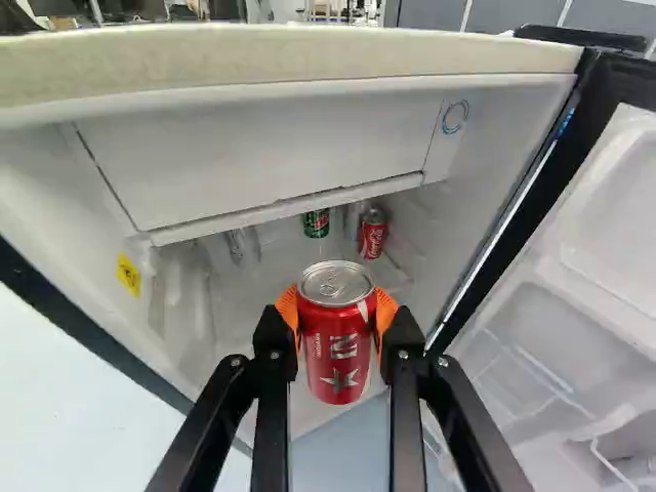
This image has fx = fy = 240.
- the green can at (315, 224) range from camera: 57.9 cm
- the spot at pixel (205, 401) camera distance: 10.4 cm
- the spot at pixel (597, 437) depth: 25.8 cm
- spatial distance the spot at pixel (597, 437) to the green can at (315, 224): 54.4 cm
